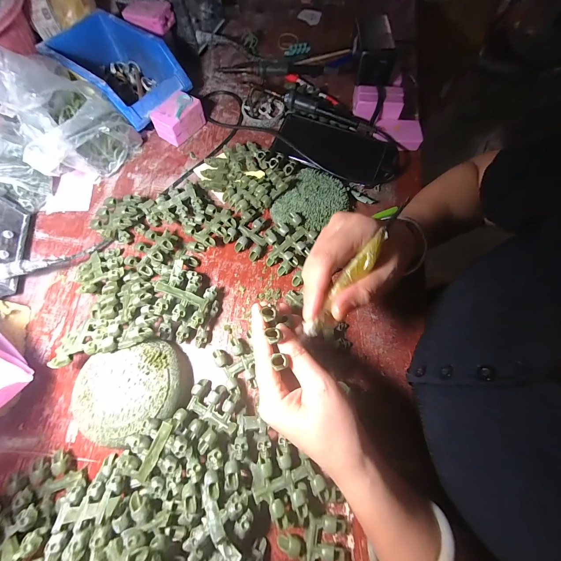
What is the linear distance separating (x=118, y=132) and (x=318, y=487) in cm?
48.6

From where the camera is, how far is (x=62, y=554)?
0.719 feet

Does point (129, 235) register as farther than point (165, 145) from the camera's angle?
No

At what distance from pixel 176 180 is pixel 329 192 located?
226 mm

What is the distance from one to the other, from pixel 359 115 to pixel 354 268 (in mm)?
331

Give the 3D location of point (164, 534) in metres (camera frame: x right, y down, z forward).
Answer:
(-0.098, 0.214, 0.228)

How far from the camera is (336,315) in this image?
20.0 centimetres

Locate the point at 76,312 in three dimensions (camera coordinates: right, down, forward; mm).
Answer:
(-248, 38, 329)

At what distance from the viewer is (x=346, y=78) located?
0.483 metres

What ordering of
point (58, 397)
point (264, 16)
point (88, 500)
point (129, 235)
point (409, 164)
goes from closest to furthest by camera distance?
point (88, 500)
point (58, 397)
point (129, 235)
point (409, 164)
point (264, 16)

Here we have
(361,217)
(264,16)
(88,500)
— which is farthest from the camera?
(264,16)

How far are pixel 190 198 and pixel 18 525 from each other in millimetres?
356

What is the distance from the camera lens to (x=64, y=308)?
32.9 cm

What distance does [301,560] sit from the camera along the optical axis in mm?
234

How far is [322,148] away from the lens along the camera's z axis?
433mm

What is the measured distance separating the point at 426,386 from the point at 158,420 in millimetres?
249

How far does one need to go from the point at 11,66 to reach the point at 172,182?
186mm

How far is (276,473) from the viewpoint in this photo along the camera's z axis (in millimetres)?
251

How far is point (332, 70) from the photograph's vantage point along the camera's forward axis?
1.576ft

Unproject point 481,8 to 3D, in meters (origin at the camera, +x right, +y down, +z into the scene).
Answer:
(0.601, -0.813, 0.809)

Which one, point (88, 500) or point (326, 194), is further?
point (326, 194)

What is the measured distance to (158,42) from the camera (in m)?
0.398

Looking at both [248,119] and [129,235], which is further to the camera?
[248,119]
